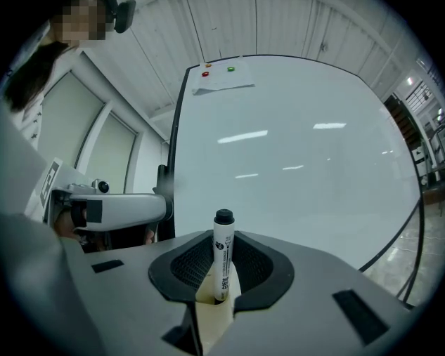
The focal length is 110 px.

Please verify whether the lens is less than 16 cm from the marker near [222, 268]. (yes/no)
Yes.

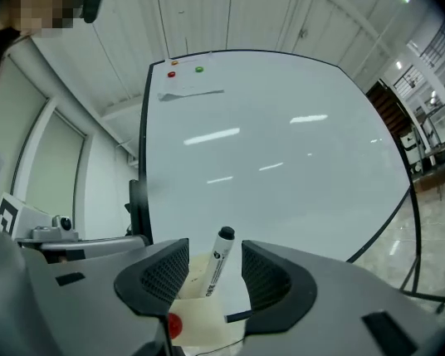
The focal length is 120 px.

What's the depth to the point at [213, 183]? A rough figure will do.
24 cm.

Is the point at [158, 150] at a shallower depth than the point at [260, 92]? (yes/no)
Yes.

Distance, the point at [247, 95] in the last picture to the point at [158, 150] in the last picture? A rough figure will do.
28 cm.

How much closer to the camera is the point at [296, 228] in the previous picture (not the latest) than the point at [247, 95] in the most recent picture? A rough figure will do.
18 cm.

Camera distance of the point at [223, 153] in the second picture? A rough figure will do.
26 cm.

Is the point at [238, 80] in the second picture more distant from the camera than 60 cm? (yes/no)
No.

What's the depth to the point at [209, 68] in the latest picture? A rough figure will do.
36 cm.

